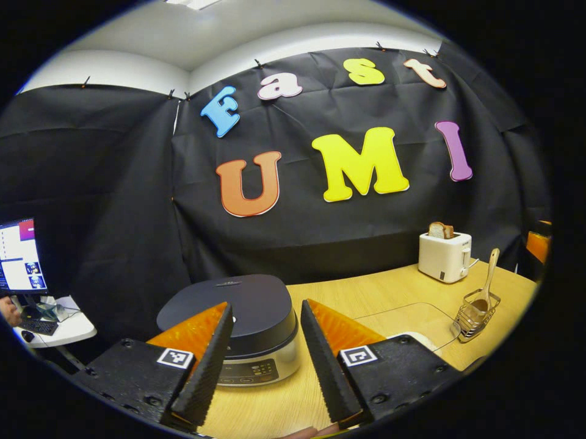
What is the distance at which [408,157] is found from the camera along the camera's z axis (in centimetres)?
58.3

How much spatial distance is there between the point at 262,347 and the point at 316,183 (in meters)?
0.633

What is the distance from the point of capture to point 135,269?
62.6cm

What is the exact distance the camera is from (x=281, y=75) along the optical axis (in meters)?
0.701

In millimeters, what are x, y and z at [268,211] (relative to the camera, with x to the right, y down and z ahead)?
(-96, -36, 747)

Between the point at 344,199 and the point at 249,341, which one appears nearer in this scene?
the point at 249,341

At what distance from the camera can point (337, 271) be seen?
28.11 inches

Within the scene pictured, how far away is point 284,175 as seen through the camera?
0.741 meters

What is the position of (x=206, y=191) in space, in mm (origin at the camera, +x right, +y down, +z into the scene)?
(-389, -147, 799)

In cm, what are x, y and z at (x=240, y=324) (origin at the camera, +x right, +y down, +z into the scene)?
(-6.0, 14.4, 19.5)

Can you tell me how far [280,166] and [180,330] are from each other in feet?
2.404

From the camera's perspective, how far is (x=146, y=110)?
2.213ft

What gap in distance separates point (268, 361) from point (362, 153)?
718 mm

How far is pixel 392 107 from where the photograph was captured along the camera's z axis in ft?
1.883

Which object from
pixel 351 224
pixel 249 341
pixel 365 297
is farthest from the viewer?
pixel 351 224

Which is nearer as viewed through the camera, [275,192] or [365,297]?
[365,297]

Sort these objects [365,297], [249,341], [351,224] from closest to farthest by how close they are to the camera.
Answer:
[249,341] < [365,297] < [351,224]

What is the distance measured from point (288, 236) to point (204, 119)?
84.3 cm

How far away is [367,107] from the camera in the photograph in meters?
0.611

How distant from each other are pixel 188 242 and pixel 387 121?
105.1 centimetres

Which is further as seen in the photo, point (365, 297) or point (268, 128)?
point (268, 128)

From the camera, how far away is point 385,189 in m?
0.630

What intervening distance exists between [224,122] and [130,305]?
43.89 inches
